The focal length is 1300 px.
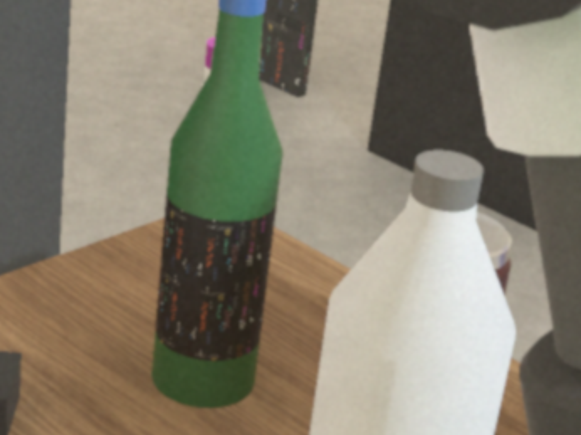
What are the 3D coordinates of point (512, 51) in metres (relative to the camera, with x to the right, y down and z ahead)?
(0.052, -0.039, 0.307)

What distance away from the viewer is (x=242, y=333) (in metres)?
0.904

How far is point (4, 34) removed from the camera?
126.8 centimetres

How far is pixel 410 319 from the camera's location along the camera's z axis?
0.579m

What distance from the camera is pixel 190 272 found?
876 mm

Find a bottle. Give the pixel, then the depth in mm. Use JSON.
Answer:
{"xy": [219, 219], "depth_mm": 853}

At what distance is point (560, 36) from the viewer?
0.978 feet

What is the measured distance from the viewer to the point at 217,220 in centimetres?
85.4

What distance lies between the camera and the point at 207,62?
0.916m

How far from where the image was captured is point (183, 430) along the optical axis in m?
0.898
